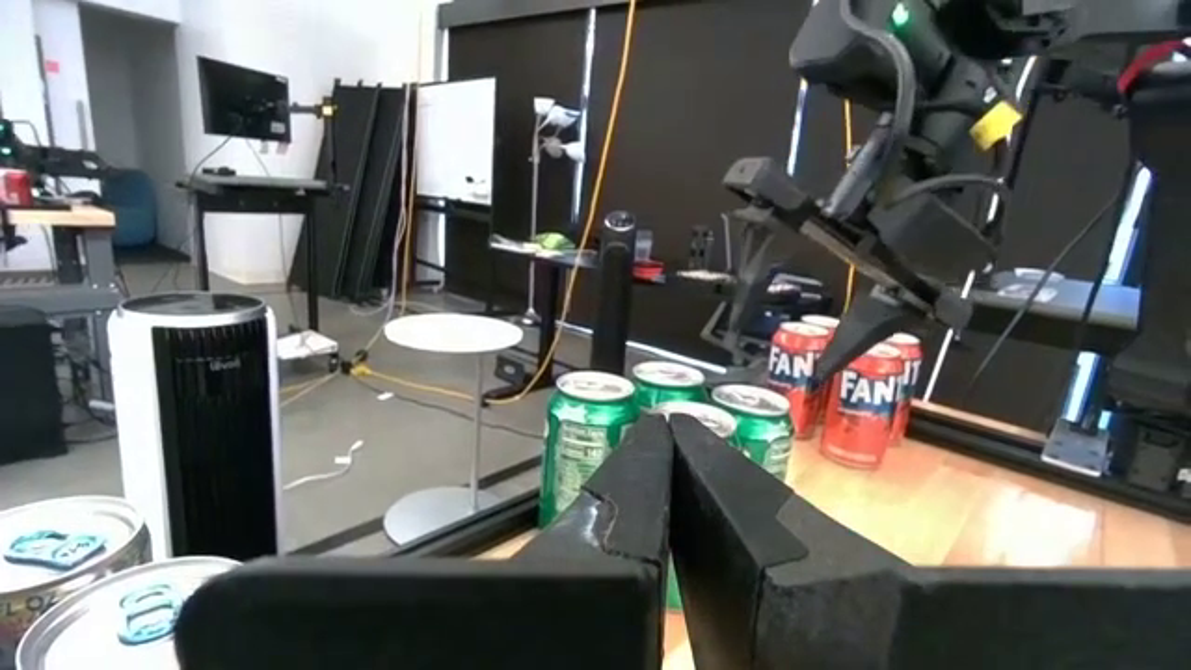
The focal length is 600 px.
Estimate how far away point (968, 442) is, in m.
0.697
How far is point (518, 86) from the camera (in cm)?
404.4
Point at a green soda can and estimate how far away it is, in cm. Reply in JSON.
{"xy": [667, 380], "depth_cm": 42.7}
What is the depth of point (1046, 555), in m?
0.488
